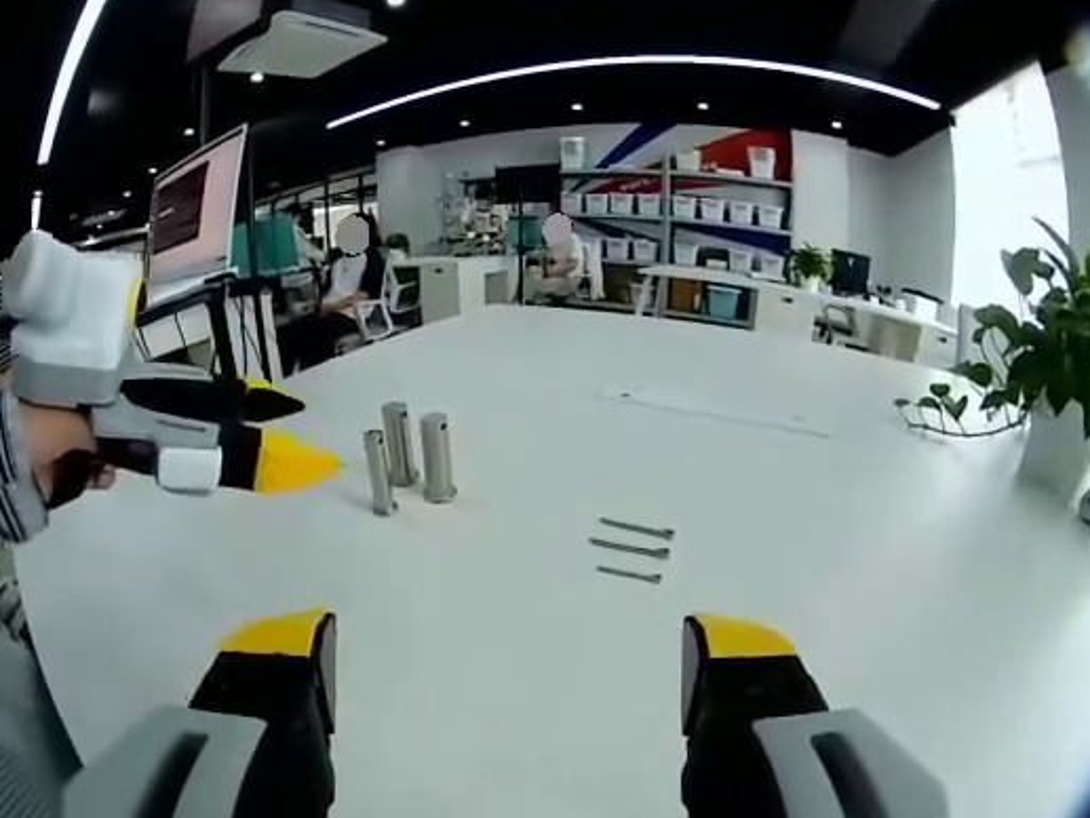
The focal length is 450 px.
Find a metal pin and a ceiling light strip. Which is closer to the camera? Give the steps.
Metal pin: at (403, 475), depth ≈ 34.8 cm
Ceiling light strip: at (618, 60), depth ≈ 298.5 cm
Comparison: 34.8 < 298.5
Answer: metal pin
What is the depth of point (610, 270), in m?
5.117
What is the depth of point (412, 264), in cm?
359.5
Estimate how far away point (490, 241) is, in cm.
443.2
